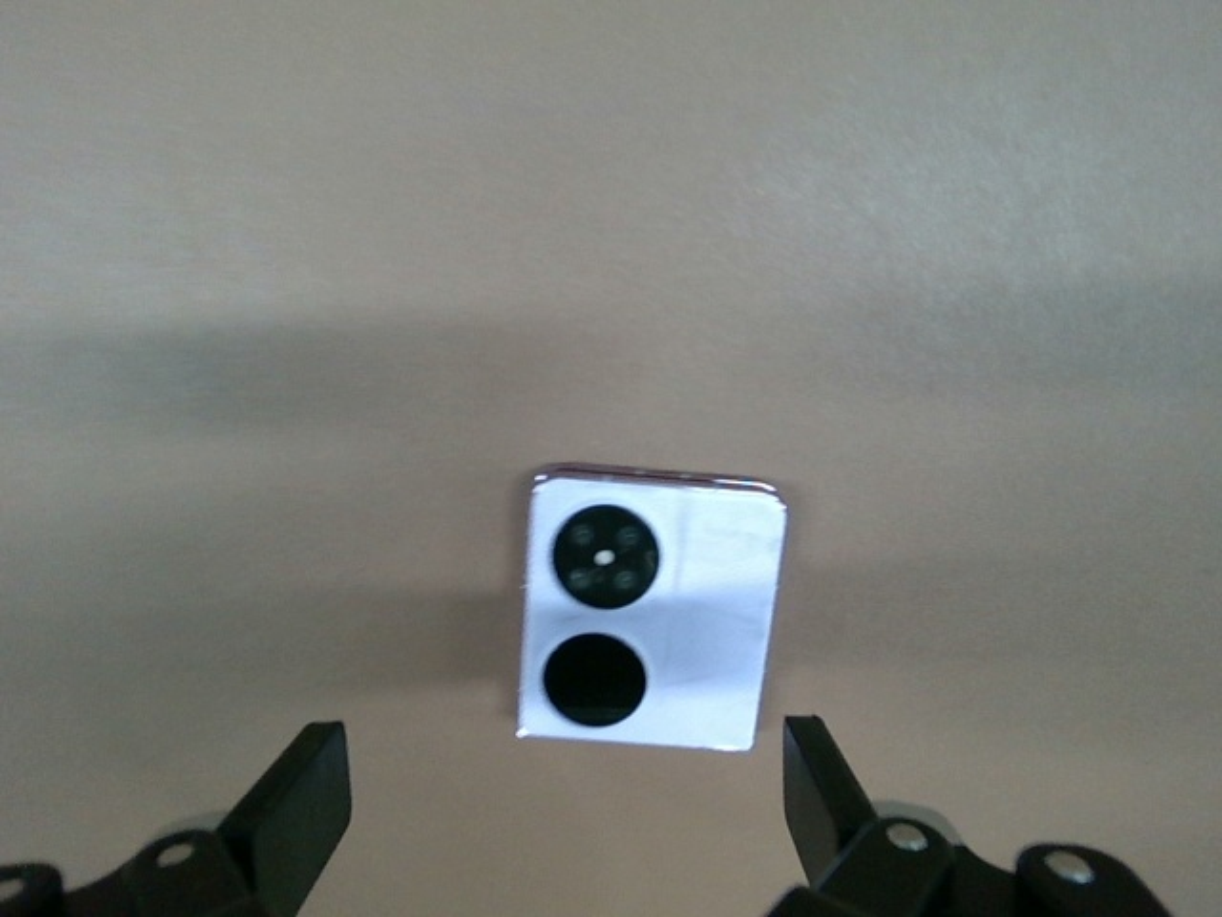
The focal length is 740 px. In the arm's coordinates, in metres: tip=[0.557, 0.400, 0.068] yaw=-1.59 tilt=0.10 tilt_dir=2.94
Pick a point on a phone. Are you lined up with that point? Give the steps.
Phone: at (653, 608)
Spot straight below the gripper: (579, 632)
Error right in the image ≈ 0.022 m
Error up in the image ≈ 0.006 m
Image right, in the arm's axes = (cos(yaw), sin(yaw)) = (cos(-1.59), sin(-1.59)) = (-0.019, -1.000)
Image up, in the arm's axes = (-sin(yaw), cos(yaw)) = (1.000, -0.019)
Move = error right × image right + error up × image up = 0.022 × (-0.019, -1.000) + 0.006 × (1.000, -0.019) = (0.006, -0.022) m
New position = tip + move = (0.557, 0.400) + (0.006, -0.022) = (0.563, 0.378) m
Distance to move = √(0.006² + (-0.022)²) = 0.023 m
Lined up (within 0.02 m)? 0.023 ≥ 0.02, so no
